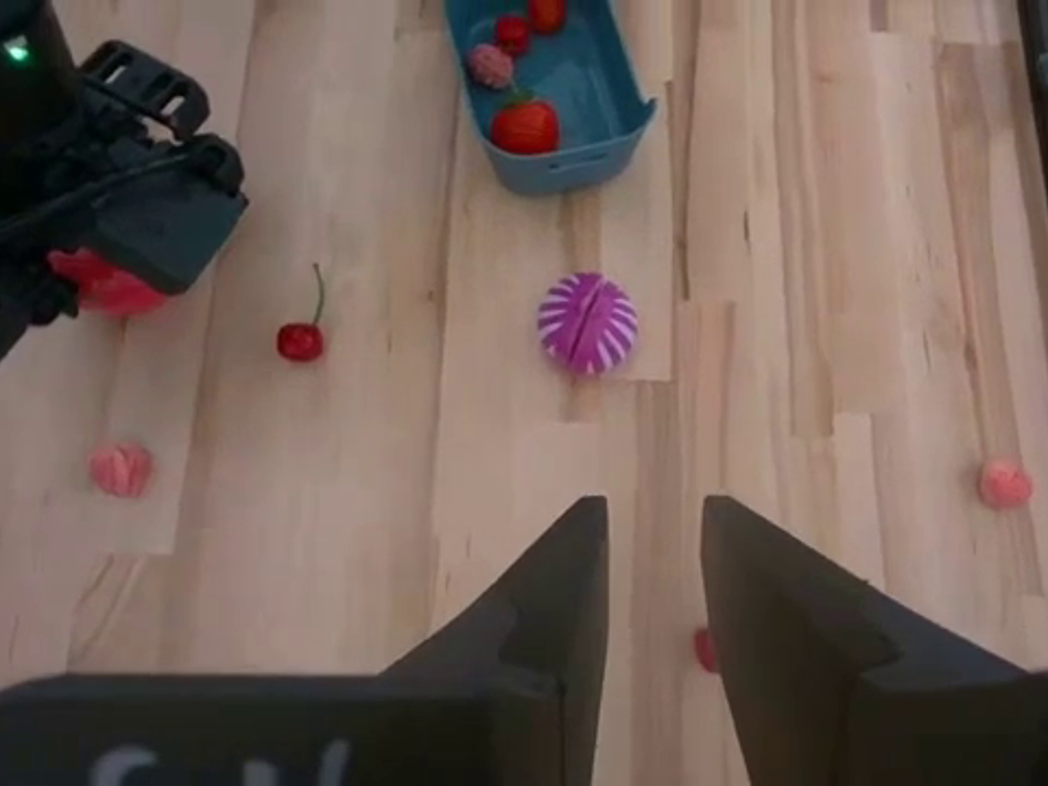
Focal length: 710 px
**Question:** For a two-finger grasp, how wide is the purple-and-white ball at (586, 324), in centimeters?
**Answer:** About 5.6 cm.

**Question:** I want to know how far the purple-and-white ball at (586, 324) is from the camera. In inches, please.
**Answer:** It's about 15.2 in away.

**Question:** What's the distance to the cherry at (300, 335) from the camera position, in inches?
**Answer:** Roughly 15.5 in from the viewpoint.

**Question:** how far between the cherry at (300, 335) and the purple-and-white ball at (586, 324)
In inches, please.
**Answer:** Roughly 6.3 in in a straight line.

